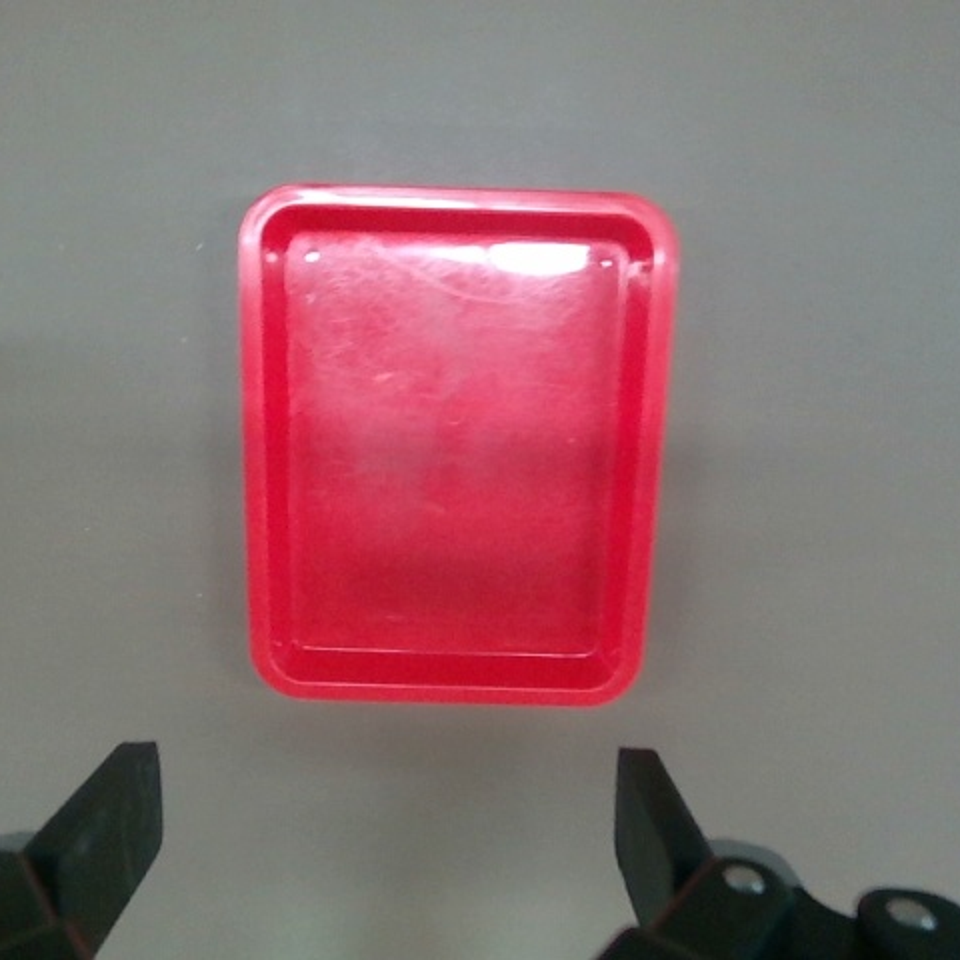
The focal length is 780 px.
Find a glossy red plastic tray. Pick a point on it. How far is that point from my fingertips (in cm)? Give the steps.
Where the fingertips would meet: pixel (396, 765), depth ~ 16.4 cm
Glossy red plastic tray: pixel (457, 349), depth ~ 50.4 cm
Ahead = object depth - fingertip depth = 50.4 - 16.4 = 34.0 cm
Right of the fingertips ~ 1.7 cm
Down from the fingertips ~ -14.7 cm
Straight-line distance = sqrt(ahead**2 + right**2 + down**2) = sqrt(34.0**2 + 1.7**2 + (-14.7)**2) = 37.1 cm
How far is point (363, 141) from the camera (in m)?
0.477
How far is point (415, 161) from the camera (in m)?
0.479
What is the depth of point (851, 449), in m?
0.518
